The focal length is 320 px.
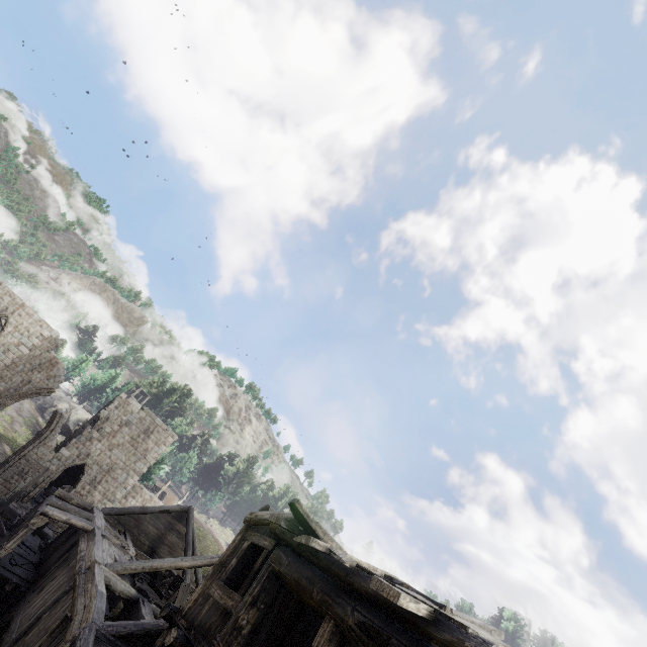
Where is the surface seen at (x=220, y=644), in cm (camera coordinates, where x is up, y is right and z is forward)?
(-611, -195, 616)

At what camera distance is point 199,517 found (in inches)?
2522

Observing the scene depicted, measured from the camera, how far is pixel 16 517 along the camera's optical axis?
20172 millimetres

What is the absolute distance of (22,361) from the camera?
24.4 m

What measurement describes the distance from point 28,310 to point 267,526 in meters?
27.7

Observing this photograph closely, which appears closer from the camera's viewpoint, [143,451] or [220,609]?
[220,609]

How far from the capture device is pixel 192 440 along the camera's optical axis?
7406cm

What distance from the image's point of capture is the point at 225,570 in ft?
26.3

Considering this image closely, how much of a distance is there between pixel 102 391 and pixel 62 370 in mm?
61000

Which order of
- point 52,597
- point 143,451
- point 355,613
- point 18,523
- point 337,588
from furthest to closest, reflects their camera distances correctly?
point 143,451 → point 18,523 → point 52,597 → point 337,588 → point 355,613

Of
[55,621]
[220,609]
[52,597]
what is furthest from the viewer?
[52,597]

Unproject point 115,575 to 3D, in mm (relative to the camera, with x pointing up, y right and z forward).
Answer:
(-9923, -8173, 12727)

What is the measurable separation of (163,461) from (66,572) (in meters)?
36.8

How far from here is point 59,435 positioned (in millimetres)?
50562

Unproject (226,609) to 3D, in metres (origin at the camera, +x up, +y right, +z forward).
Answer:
(-6.21, -2.10, 7.04)

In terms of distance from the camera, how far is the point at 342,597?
5.47 metres

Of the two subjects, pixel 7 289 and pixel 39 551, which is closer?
pixel 39 551

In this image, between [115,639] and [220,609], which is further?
[115,639]

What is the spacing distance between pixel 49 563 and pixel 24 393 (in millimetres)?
13748

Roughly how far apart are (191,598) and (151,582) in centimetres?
908

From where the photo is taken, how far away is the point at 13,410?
43781 mm

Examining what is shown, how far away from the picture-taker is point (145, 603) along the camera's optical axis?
12.9m

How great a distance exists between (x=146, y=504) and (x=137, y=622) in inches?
895
